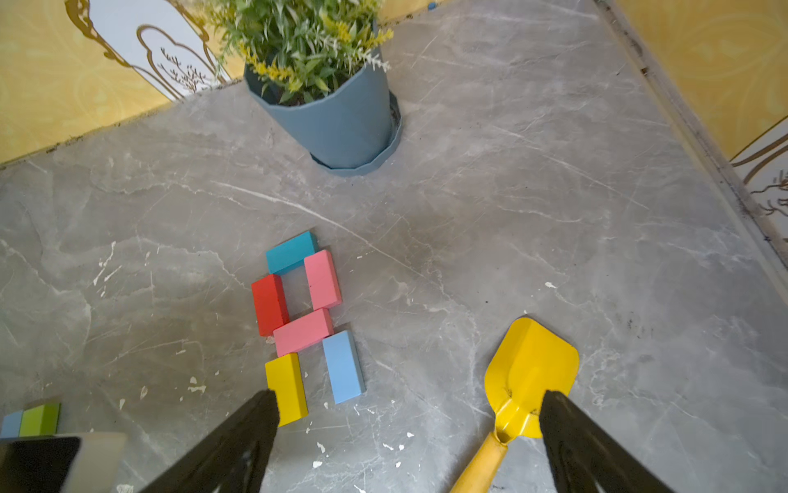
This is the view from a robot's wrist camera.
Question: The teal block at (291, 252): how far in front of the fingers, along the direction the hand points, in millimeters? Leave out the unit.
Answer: 232

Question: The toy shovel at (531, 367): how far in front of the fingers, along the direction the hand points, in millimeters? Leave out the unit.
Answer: 115

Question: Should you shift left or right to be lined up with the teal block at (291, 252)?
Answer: left

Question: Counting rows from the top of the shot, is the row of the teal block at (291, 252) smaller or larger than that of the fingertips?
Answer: smaller

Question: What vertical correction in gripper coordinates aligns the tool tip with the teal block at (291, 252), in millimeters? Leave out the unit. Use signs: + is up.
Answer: -65

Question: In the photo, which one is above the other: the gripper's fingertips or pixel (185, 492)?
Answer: the gripper's fingertips

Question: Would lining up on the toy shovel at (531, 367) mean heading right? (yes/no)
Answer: yes

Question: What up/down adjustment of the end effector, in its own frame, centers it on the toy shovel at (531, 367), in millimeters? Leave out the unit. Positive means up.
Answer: -111

